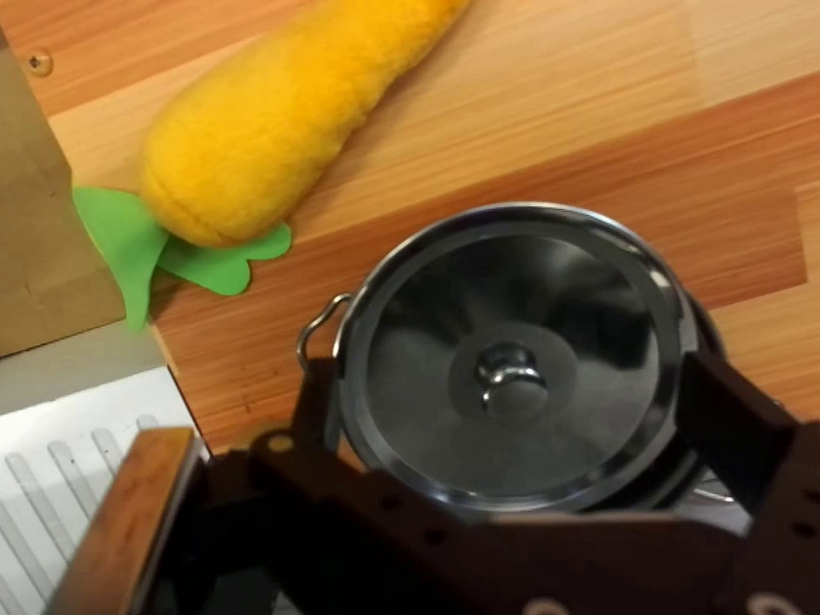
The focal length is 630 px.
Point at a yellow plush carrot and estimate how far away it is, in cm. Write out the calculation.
Pixel: (247, 135)
Endpoints: (243, 48), (345, 139)
Span in the image = sqrt((345 - 243)^2 + (139 - 48)^2) = 137 px
Actual span ≈ 3.4 cm
Distance = focal length * actual span / span in the image = 630 * 3.4 / 137 = 15.6 cm
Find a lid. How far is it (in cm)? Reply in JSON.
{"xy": [517, 336], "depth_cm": 17.1}
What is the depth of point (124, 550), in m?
0.084
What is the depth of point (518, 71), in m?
0.178
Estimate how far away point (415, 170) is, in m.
0.189
